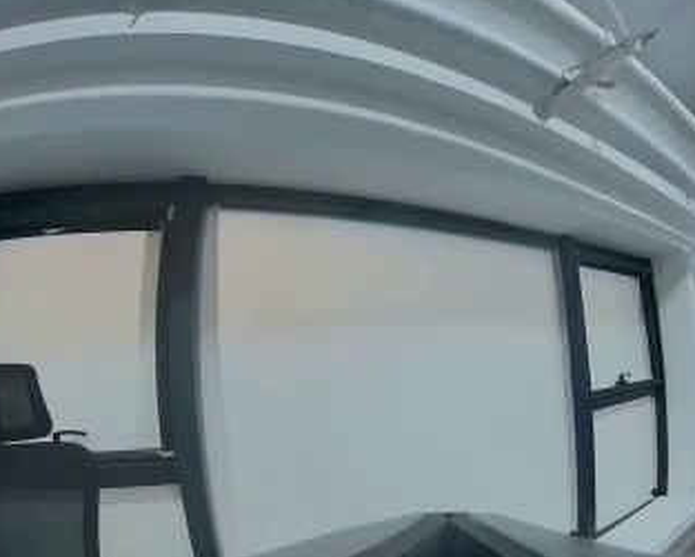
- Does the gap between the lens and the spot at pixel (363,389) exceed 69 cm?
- Yep
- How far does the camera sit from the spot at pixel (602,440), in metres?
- 1.313 m from the camera.
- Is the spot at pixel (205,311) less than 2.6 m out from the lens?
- Yep
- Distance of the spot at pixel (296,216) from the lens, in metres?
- Somewhere near 1.295 m.
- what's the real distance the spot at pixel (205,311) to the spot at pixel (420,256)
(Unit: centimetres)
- Best guess: 82.6 cm.
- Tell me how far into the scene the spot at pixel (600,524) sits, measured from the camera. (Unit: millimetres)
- Approximately 1163 mm.
